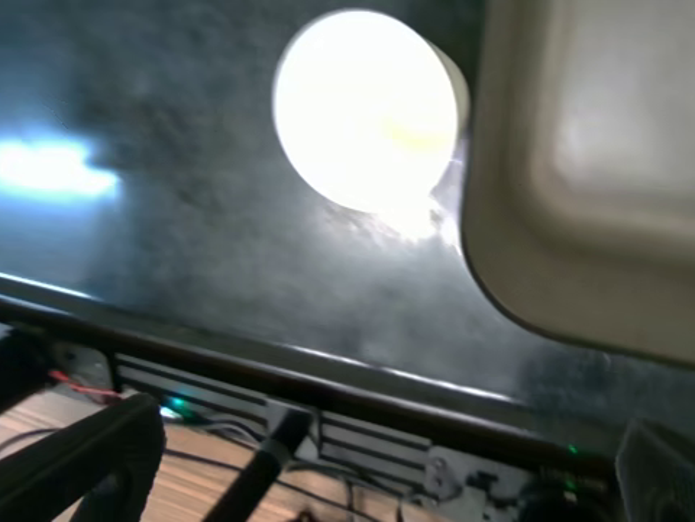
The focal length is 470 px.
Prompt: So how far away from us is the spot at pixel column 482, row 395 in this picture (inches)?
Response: 11.9

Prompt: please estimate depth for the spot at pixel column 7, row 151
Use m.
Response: 0.405

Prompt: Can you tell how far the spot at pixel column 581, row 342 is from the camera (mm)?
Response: 264

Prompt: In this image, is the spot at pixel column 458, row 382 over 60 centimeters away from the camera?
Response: no

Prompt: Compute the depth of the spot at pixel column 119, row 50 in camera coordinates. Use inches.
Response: 12.6

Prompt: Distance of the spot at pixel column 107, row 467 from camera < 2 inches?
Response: no

